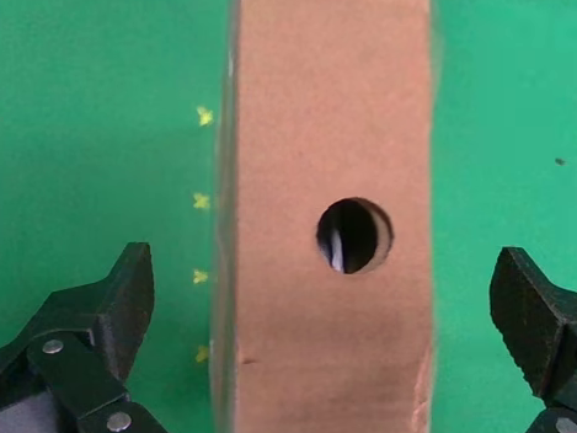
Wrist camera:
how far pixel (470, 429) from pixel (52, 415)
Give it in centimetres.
30.2 cm
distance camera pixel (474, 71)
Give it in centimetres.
35.5 cm
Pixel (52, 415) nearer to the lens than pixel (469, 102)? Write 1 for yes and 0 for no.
1
